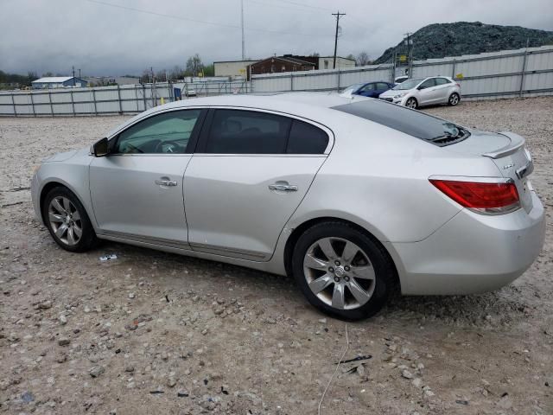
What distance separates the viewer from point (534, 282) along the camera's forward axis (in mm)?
3854

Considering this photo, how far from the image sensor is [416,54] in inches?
2178

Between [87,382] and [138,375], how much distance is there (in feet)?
0.94

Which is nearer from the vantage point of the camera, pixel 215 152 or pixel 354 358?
pixel 354 358

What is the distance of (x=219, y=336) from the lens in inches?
127

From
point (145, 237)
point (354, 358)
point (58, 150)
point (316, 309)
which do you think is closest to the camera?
point (354, 358)

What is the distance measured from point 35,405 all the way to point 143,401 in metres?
0.58

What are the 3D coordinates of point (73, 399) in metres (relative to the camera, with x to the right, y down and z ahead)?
(-1.13, 1.06, 2.62)

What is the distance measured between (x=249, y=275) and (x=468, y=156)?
2.15m

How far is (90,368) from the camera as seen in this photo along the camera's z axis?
9.48ft

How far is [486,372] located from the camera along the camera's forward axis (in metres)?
2.76

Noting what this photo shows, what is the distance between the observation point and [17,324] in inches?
135

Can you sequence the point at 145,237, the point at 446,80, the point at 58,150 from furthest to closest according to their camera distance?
the point at 446,80
the point at 58,150
the point at 145,237

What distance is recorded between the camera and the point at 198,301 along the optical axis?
3.74 metres

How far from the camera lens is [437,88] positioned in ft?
68.5

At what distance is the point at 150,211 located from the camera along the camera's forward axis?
4059 mm

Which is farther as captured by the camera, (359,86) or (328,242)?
(359,86)

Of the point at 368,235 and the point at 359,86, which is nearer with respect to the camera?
the point at 368,235

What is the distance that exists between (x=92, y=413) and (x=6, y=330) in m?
1.29

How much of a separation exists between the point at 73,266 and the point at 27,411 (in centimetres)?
211

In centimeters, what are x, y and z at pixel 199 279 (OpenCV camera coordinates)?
(-68, 63, 414)

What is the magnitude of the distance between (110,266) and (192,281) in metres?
0.92

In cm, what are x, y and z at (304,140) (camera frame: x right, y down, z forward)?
(20, -48, 338)
